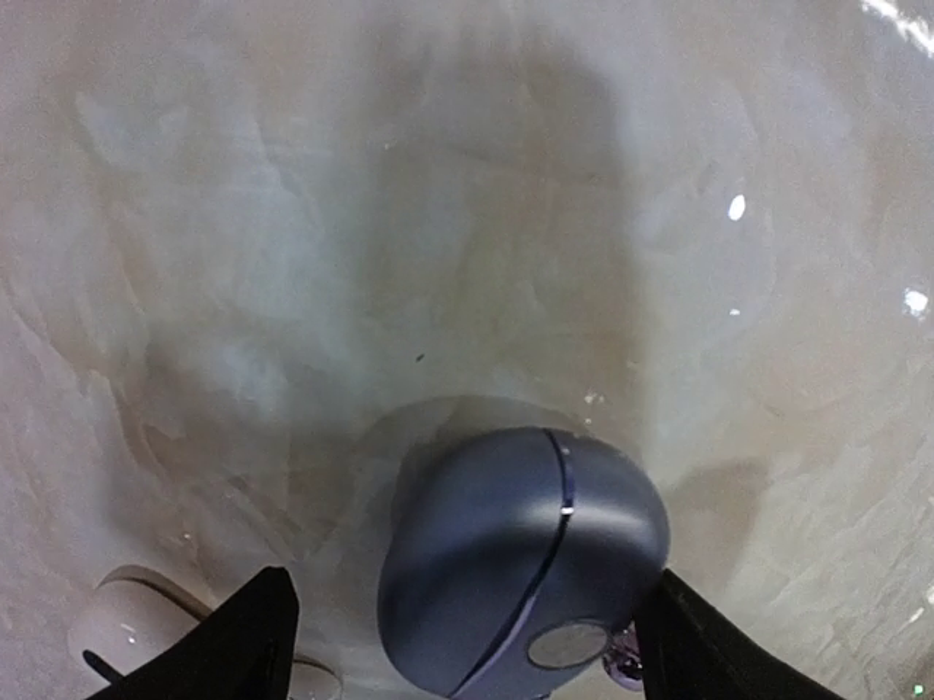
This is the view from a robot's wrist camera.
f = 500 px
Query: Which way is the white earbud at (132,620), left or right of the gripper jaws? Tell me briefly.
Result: With respect to the fingers, the white earbud at (132,620) is located on the left.
